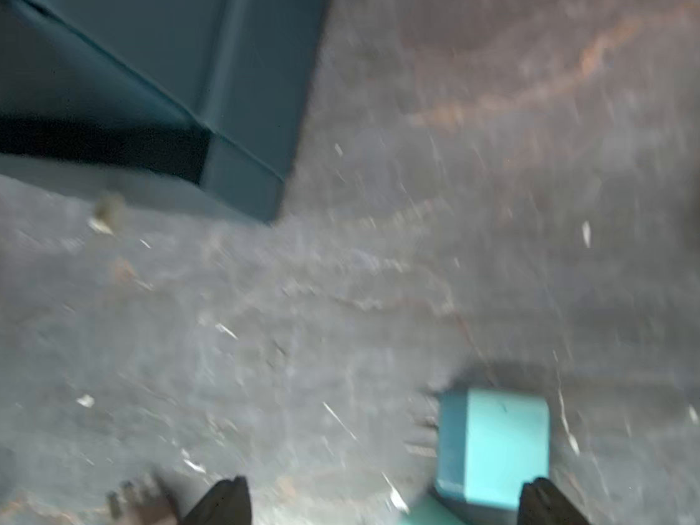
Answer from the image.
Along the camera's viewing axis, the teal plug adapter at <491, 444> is 172 mm out.
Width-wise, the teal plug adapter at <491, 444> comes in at 45 mm.
